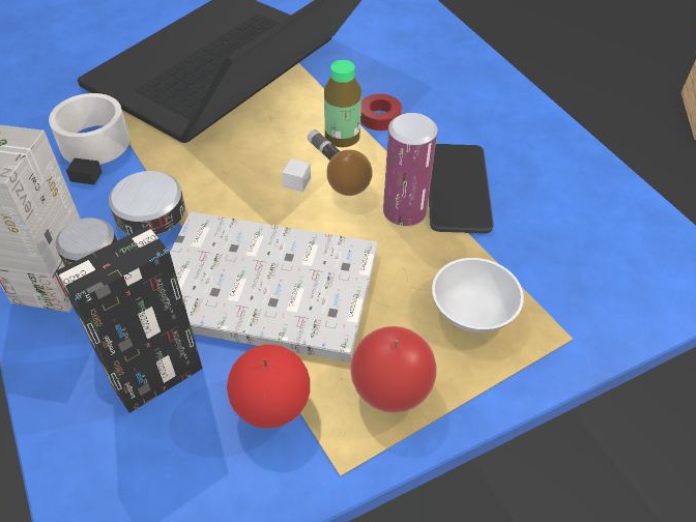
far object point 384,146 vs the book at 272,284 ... point 384,146
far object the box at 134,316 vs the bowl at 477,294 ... bowl
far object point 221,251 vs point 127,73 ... point 127,73
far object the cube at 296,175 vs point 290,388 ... cube at 296,175
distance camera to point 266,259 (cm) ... 77.4
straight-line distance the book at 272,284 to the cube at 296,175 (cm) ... 16.5
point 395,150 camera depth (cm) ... 74.8
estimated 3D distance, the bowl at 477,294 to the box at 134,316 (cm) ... 36.9
